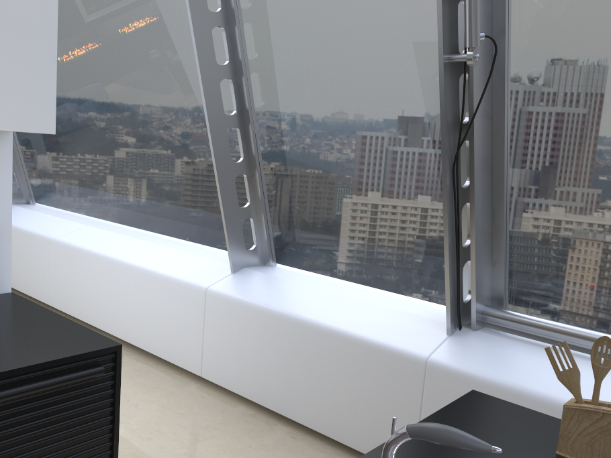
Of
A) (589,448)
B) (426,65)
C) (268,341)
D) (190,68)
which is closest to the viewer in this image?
(589,448)

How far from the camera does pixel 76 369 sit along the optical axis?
73.0 inches

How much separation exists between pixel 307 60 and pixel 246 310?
4.79ft

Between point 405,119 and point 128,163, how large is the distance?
8.65ft

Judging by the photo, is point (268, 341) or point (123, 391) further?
point (123, 391)

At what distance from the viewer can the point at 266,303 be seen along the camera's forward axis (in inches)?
134

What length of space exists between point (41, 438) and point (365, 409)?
1.61m

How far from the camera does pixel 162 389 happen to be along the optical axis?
3666mm

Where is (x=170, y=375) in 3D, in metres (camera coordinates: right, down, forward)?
(-0.88, 0.96, 3.88)

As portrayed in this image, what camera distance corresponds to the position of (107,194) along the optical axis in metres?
5.16

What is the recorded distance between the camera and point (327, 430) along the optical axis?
10.2 feet

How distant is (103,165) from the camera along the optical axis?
5043 millimetres

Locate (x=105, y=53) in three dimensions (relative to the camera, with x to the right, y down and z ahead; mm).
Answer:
(-1509, -1324, 4477)

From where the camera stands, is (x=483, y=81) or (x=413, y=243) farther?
(x=413, y=243)

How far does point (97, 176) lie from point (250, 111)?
2122 mm

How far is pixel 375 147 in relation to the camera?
10.3 feet

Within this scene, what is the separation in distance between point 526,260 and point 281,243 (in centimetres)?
161

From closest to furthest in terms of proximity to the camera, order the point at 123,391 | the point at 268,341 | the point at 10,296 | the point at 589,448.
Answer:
the point at 589,448 → the point at 10,296 → the point at 268,341 → the point at 123,391

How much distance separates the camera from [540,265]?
109 inches

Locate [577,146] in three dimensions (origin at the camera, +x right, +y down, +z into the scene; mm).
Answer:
(1131, -344, 2487)

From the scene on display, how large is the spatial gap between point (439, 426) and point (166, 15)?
3.53 m

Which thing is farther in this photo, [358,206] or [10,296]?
[358,206]

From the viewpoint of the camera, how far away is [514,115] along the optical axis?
2.61m
